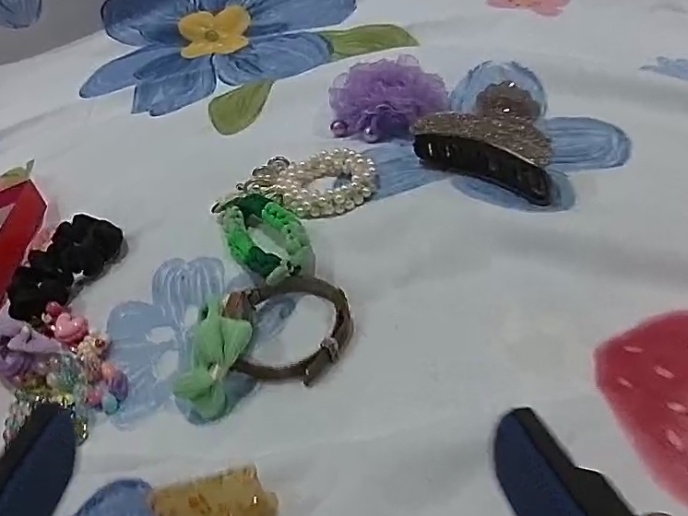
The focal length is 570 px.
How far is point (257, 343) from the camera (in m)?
0.268
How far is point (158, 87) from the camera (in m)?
0.501
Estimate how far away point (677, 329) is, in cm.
19.9
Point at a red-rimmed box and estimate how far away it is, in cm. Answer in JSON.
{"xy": [16, 205], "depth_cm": 40.0}
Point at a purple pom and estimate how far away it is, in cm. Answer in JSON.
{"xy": [379, 97], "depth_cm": 35.1}
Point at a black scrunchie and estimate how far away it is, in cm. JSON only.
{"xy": [87, 242], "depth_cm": 34.0}
